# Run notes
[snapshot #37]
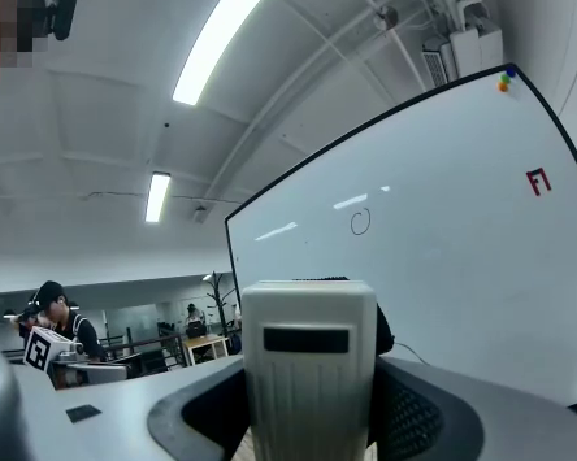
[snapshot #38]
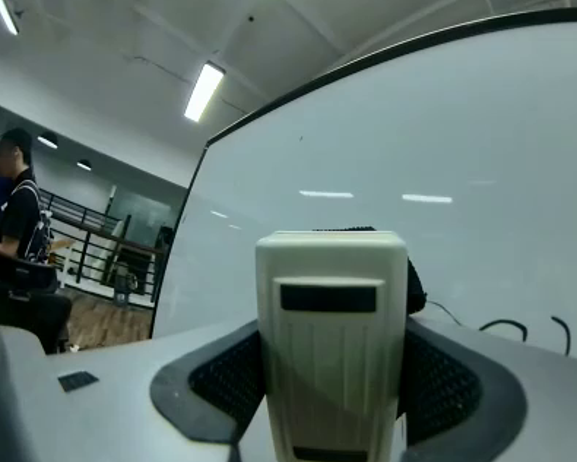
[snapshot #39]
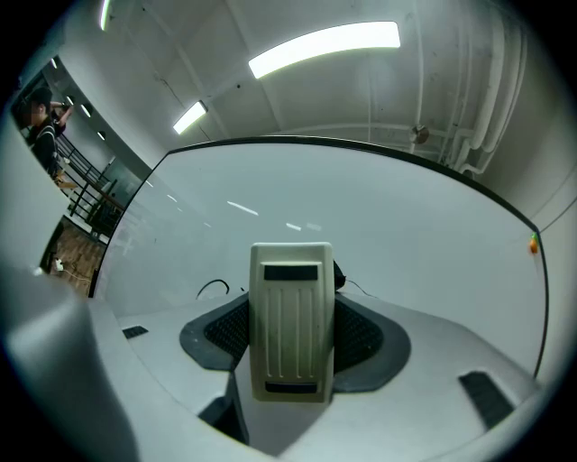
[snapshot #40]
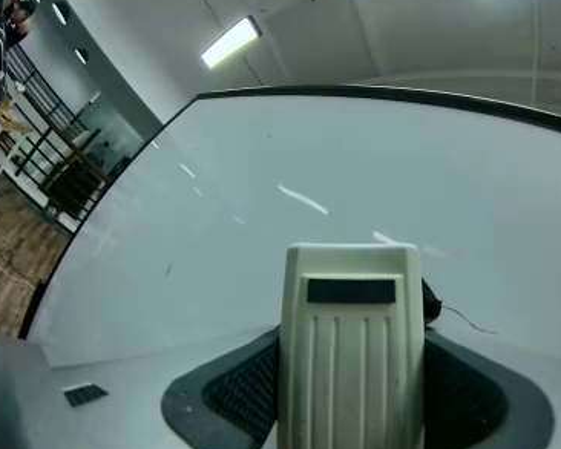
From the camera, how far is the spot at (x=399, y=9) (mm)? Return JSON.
{"estimate_mm": 1365}
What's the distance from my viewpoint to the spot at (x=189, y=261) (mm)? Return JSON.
{"estimate_mm": 217}
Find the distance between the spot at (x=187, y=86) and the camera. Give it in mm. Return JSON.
{"estimate_mm": 3742}
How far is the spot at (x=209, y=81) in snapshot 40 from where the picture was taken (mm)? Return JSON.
{"estimate_mm": 3778}
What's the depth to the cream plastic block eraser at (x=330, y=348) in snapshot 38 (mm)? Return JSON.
{"estimate_mm": 78}
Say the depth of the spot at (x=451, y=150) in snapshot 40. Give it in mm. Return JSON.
{"estimate_mm": 142}
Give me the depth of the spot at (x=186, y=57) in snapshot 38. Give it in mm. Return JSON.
{"estimate_mm": 2718}
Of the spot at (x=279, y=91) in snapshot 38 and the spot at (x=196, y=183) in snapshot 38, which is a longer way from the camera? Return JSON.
{"estimate": "spot at (x=279, y=91) in snapshot 38"}
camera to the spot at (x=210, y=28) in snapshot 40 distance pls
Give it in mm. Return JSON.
{"estimate_mm": 3119}
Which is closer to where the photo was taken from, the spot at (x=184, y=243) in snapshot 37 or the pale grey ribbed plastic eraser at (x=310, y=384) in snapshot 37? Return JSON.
{"estimate": "pale grey ribbed plastic eraser at (x=310, y=384) in snapshot 37"}
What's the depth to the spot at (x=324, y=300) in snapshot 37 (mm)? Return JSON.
{"estimate_mm": 71}
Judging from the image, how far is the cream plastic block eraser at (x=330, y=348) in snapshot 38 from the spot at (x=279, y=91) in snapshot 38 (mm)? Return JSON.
{"estimate_mm": 3573}
